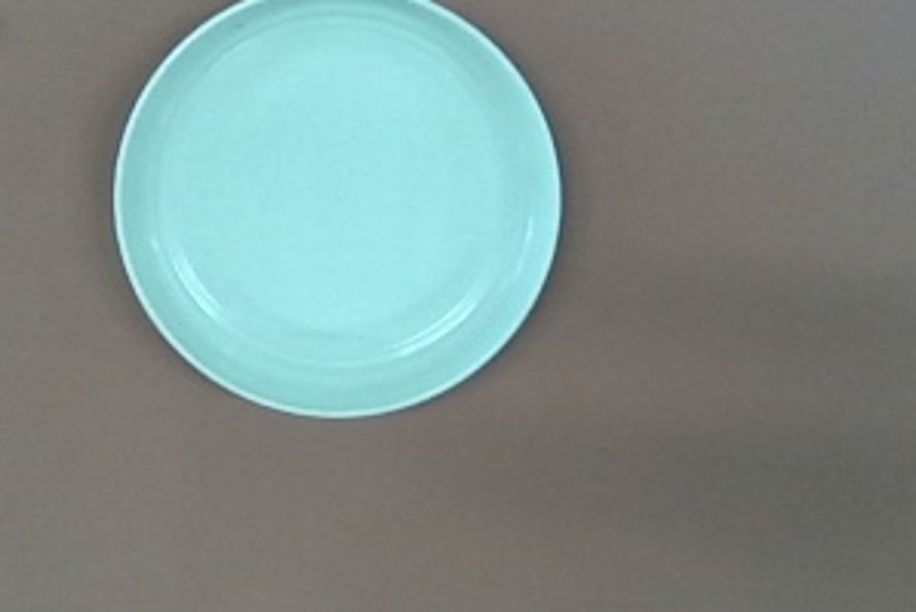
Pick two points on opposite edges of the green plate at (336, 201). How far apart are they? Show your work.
True size ≈ 19.9 cm
Edges: (115, 199), (560, 199)
Size in the image = 560 − 115 = 445 px
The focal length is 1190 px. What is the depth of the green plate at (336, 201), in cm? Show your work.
Distance = focal length × true size / size in the image = 1190 × 19.9 / 445 = 53.2 cm
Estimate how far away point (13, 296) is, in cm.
57.0
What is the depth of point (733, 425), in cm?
57.5
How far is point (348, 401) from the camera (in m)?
0.56
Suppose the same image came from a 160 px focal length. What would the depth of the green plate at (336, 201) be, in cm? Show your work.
Distance = focal length × true size / size in the image = 160 × 19.9 / 445 = 7.2 cm
